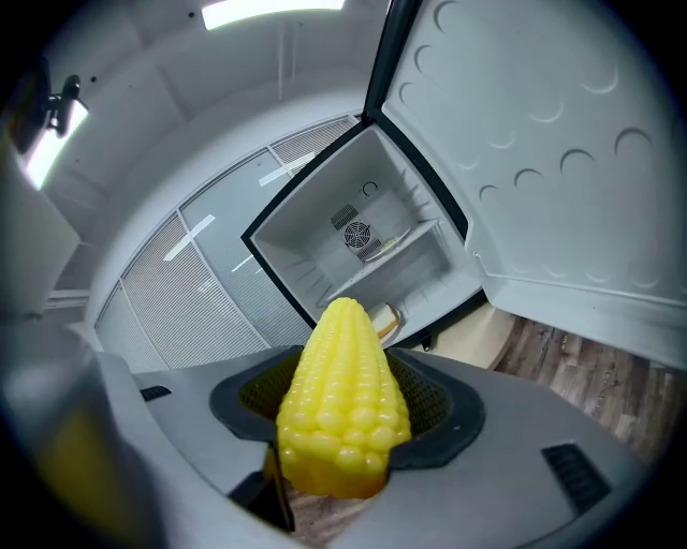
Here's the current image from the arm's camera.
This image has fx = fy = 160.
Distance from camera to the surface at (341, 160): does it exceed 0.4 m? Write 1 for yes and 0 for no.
0
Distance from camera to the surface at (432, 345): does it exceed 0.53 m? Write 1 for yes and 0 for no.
0
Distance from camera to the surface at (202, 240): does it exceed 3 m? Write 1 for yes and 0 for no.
0
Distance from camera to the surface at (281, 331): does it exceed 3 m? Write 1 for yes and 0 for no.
0
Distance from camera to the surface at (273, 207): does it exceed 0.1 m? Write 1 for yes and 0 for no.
1
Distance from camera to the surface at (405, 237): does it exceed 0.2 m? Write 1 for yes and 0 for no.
1
